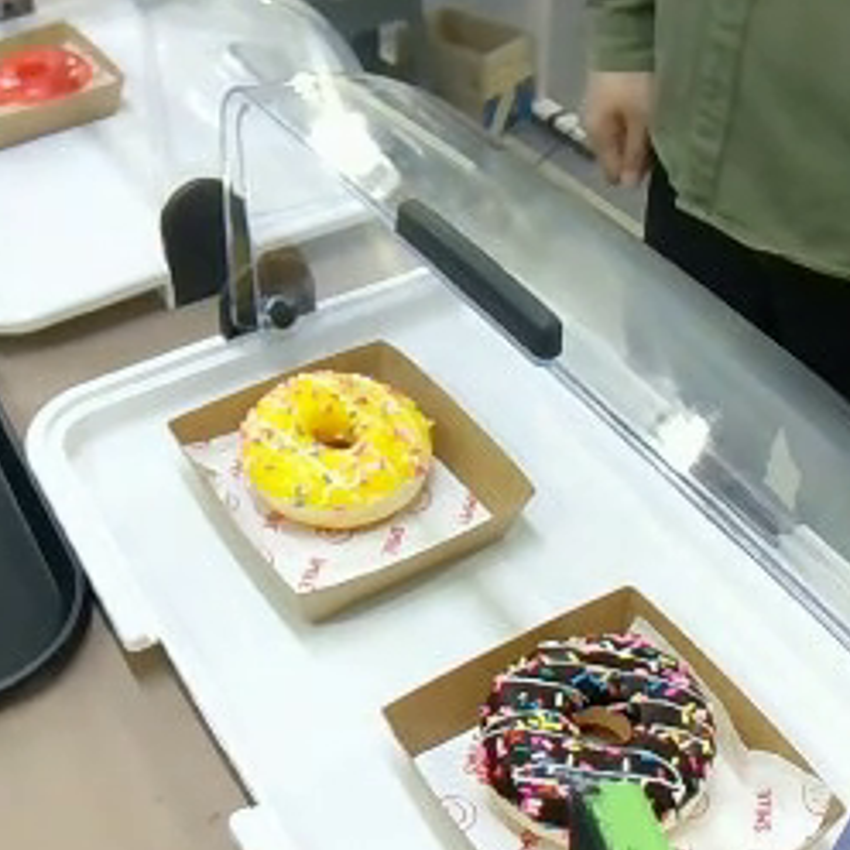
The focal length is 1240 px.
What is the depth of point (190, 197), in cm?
72.1
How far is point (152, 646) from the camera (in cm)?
56.2
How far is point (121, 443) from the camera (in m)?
0.652
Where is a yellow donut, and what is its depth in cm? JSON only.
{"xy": [337, 450], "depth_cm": 61.1}
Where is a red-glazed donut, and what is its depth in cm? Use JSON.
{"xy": [42, 73], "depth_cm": 94.6}
